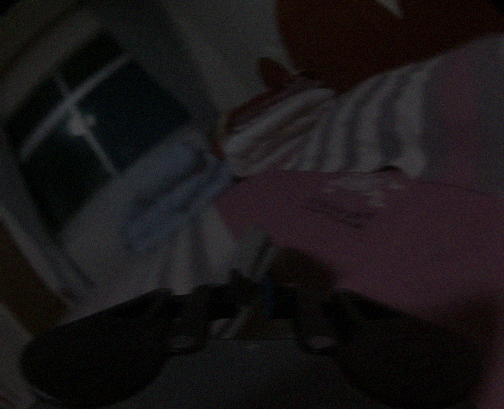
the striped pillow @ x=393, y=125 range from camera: 30 cm
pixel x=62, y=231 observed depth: 155 cm
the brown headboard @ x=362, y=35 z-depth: 49 cm
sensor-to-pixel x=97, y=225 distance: 162 cm
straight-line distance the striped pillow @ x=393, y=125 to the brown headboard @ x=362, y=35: 47 cm
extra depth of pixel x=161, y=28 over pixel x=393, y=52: 89 cm
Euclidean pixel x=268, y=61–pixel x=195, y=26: 102 cm
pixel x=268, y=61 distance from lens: 105 cm
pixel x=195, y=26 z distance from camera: 144 cm
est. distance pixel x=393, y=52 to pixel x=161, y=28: 181 cm
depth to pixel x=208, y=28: 131 cm
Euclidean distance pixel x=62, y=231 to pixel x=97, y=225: 40 cm
